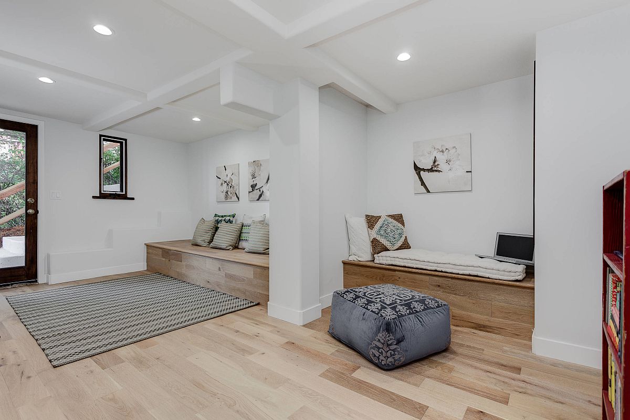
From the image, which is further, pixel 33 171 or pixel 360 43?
pixel 33 171

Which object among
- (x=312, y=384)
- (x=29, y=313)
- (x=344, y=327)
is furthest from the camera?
(x=29, y=313)

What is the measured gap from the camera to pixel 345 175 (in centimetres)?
358

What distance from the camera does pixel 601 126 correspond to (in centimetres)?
201

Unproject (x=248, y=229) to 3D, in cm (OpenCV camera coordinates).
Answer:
(-97, 28, 466)

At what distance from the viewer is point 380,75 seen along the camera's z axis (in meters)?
2.96

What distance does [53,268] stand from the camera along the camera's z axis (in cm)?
441

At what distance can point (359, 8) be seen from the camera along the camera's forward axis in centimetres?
194

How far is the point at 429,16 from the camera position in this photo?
2088mm

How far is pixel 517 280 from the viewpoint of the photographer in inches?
99.3

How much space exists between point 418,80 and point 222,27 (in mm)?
1846

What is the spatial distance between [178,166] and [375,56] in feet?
15.0

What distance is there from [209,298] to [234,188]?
2030 mm

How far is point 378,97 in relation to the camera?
132 inches

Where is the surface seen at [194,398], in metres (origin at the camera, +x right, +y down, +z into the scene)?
(-0.65, 1.02, 1.73)

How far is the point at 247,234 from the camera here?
4621 millimetres

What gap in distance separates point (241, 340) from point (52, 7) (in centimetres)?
258

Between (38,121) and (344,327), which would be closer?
(344,327)

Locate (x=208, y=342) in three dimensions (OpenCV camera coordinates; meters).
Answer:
(-0.81, 1.01, 2.46)

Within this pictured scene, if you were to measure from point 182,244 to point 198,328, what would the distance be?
2819 millimetres

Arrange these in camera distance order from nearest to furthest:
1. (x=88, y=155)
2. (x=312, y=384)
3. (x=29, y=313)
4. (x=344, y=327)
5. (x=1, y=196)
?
(x=312, y=384) → (x=344, y=327) → (x=29, y=313) → (x=1, y=196) → (x=88, y=155)

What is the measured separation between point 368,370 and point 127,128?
495 cm

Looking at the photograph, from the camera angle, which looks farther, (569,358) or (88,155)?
(88,155)
